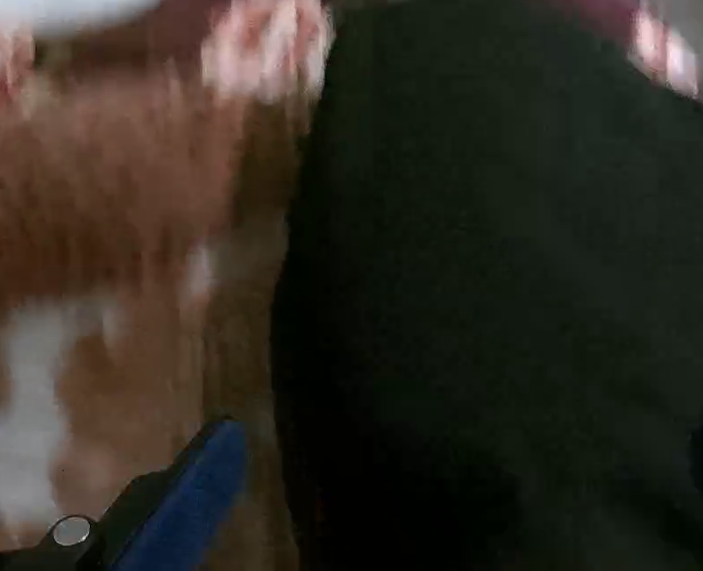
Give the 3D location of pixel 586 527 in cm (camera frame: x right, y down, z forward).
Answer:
(7.1, 7.8, 15.0)

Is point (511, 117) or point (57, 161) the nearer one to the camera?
point (511, 117)

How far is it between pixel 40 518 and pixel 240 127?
0.834 ft

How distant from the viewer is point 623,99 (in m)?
0.239

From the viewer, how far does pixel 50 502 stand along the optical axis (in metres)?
0.213

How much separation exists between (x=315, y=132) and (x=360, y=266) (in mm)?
76

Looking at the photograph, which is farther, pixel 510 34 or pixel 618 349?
pixel 510 34

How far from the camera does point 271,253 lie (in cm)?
29.3

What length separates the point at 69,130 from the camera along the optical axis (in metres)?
0.337

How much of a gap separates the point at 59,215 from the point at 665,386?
33.0 cm

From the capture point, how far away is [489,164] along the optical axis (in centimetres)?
20.6

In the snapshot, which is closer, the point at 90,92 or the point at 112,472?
the point at 112,472

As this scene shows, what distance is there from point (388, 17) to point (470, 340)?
6.77 inches

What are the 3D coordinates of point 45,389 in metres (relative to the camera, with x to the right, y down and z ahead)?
(-0.159, 0.052, 0.246)

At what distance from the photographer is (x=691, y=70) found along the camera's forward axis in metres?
0.375

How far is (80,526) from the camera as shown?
0.077 metres

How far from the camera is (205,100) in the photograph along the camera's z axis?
35.0 cm

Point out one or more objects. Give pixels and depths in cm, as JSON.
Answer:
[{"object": "black garment", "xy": [531, 305], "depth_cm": 17.8}]
